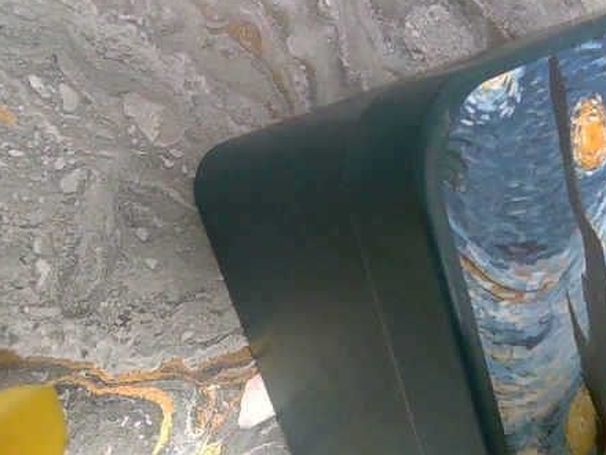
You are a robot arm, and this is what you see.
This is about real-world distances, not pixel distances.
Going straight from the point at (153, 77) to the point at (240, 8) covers 3.0 cm.
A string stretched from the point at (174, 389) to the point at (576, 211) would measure 9.3 cm.
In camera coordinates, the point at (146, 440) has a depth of 12.2 cm.
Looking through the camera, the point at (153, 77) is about 12.2 cm away.
